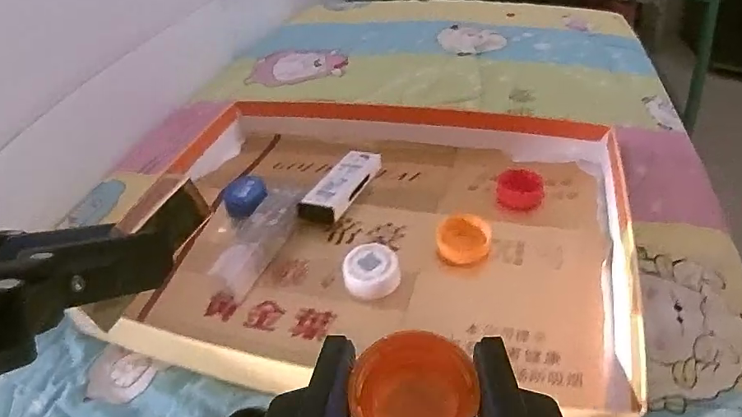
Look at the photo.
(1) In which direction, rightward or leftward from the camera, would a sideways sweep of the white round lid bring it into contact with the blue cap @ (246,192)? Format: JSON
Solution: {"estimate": "leftward"}
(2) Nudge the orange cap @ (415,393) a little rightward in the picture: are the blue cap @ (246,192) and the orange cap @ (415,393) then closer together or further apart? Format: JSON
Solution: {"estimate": "further apart"}
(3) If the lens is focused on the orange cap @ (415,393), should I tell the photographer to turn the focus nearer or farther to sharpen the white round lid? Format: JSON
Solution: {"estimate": "farther"}
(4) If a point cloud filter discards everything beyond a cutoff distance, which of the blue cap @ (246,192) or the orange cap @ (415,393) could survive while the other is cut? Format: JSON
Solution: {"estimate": "the orange cap"}
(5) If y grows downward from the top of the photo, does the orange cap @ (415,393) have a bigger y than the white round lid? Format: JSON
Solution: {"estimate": "yes"}
